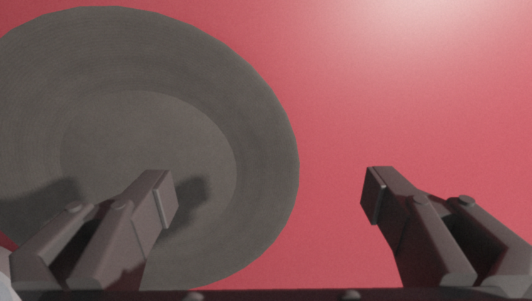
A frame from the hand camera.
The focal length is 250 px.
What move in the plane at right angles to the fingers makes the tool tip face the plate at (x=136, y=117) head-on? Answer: Jog 3.8 in left and 0.2 in up.
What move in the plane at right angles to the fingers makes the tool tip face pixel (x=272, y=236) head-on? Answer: Jog 0.2 in right and 4.1 in down.
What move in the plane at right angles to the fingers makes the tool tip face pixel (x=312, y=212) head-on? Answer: Jog 1.7 in right and 3.8 in down.
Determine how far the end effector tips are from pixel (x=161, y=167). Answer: 4.9 in in a straight line.
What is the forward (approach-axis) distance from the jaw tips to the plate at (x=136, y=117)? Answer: Approx. 3.2 in.
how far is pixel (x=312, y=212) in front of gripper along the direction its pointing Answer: About 3.7 in, forward only.
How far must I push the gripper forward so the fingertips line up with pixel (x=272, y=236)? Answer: Approx. 2.7 in.
